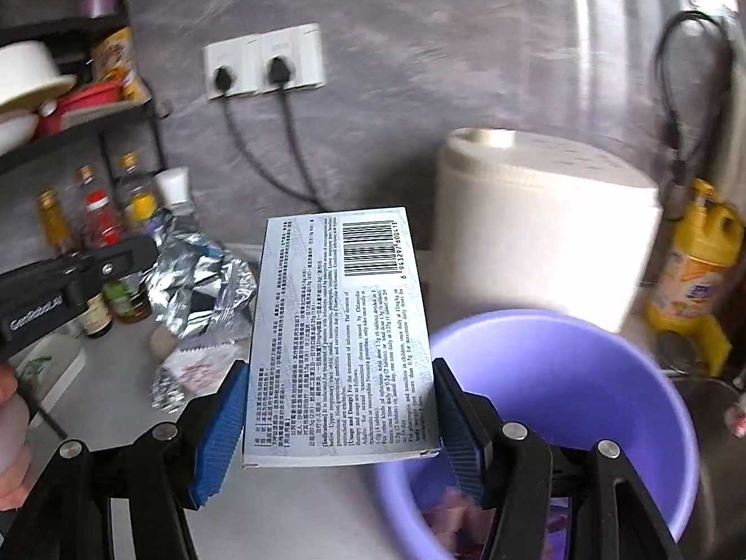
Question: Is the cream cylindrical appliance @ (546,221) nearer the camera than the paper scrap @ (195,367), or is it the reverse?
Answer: the cream cylindrical appliance

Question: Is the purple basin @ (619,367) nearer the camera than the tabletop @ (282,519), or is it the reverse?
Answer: the purple basin

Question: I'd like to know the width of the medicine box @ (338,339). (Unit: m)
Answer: 0.061 meters

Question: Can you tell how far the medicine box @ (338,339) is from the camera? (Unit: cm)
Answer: 11.6 centimeters

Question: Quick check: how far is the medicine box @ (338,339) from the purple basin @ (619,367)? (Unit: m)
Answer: 0.205 meters

